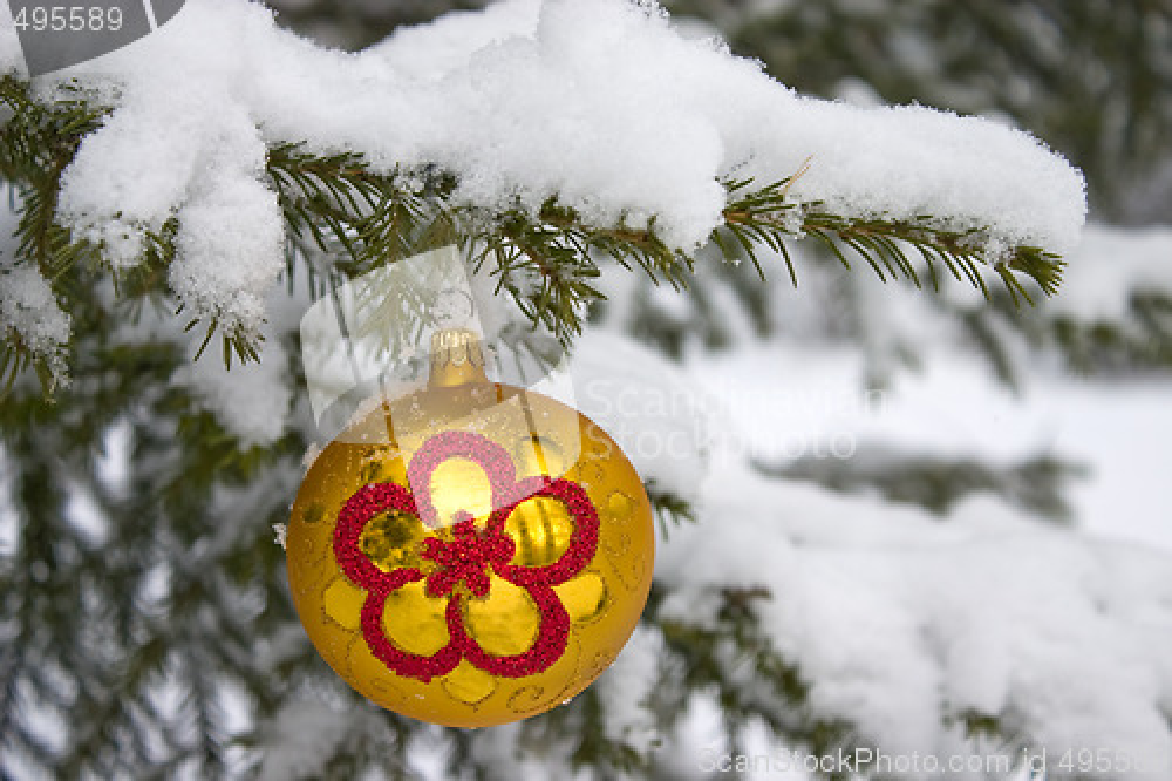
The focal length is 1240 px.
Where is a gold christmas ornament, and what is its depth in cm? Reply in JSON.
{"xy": [469, 547], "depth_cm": 26.5}
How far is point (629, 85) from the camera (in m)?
0.261
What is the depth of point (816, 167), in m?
0.263
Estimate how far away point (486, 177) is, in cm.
25.0
